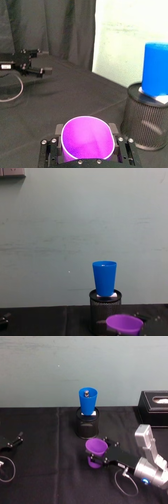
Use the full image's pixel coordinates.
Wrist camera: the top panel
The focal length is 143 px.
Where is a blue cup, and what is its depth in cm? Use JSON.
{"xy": [163, 73], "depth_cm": 21.7}
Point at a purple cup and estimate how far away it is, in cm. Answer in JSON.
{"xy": [85, 142], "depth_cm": 16.7}
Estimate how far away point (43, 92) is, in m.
0.454
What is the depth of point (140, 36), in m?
0.714
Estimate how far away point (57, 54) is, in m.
0.915
